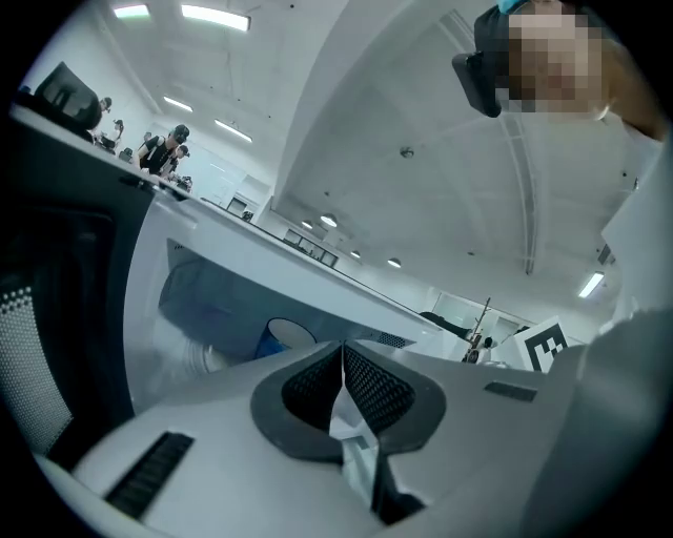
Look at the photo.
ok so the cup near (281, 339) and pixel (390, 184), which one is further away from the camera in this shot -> Pixel (390, 184) is further away.
